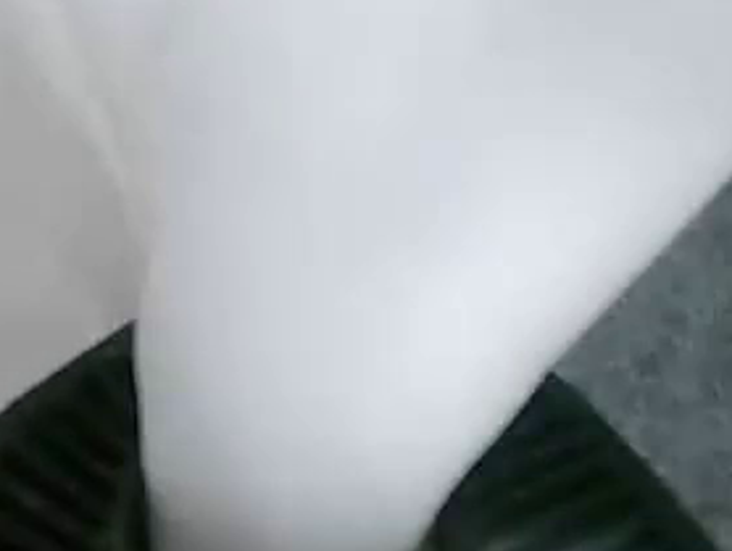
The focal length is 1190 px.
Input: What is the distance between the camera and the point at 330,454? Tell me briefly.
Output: The camera sees the point at 330,454 at a depth of 11.6 cm.
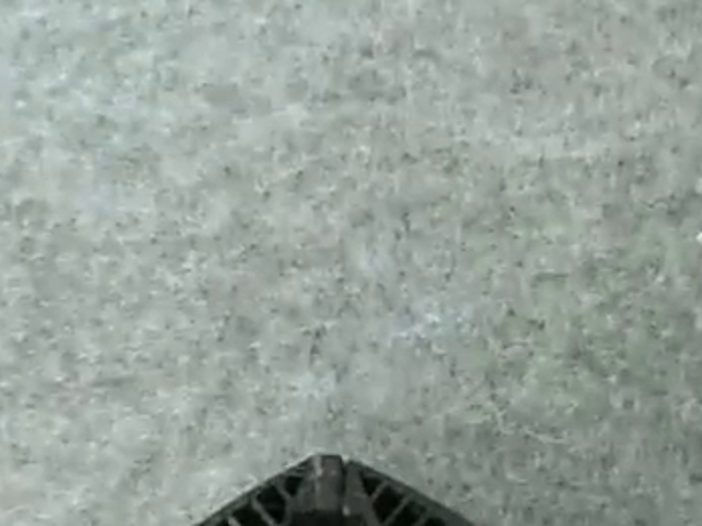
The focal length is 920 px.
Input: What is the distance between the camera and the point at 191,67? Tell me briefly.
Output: The camera sees the point at 191,67 at a depth of 15.3 cm.
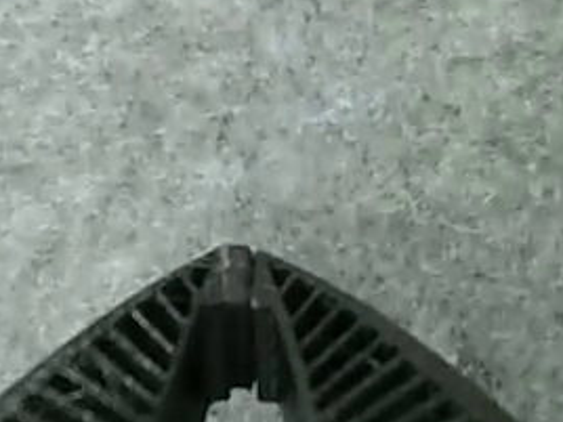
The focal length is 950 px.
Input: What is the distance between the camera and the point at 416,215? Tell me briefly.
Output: The camera sees the point at 416,215 at a depth of 13.7 cm.
